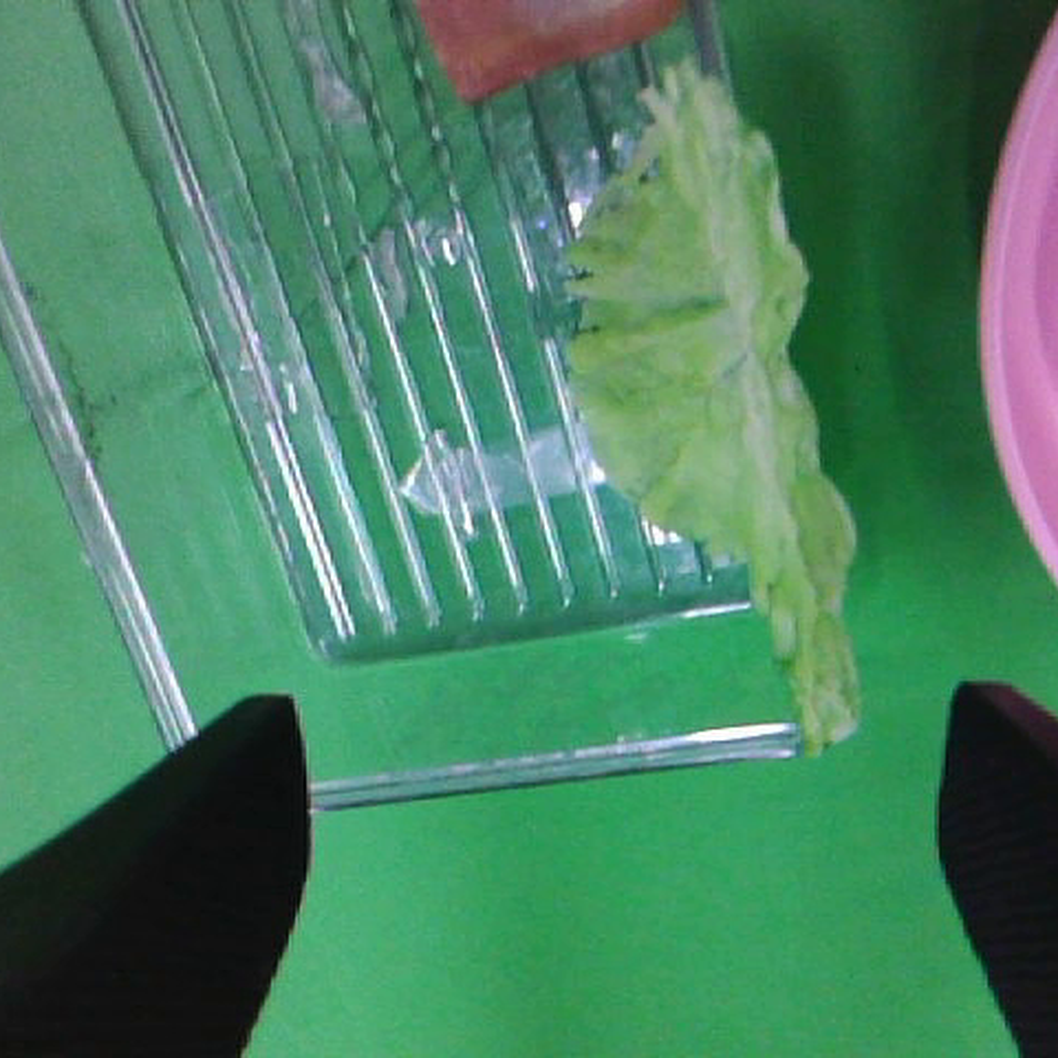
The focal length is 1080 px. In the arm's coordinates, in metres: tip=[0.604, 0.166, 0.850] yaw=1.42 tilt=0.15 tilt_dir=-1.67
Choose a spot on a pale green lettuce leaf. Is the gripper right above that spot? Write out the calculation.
Pale green lettuce leaf: at (691, 395)
Where the gripper would land: (689, 445)
Offset right in the picture ≈ 0.000 m
Offset up in the picture ≈ 0.011 m
Picture right, in the arm's axes = (cos(yaw), sin(yaw)) = (cos(1.42), sin(1.42)) = (0.150, 0.989)
Picture up, in the arm's axes = (-sin(yaw), cos(yaw)) = (-0.989, 0.150)
Move = offset right × picture right + offset up × picture up = 0.000 × (0.150, 0.989) + 0.011 × (-0.989, 0.150) = (-0.011, 0.002) m
Goal = tip + move = (0.604, 0.166) + (-0.011, 0.002) = (0.593, 0.168) m
Distance to move = √((-0.011)² + 0.002²) = 0.011 m
Lined up (within 0.02 m)? 0.011 < 0.02, so yes
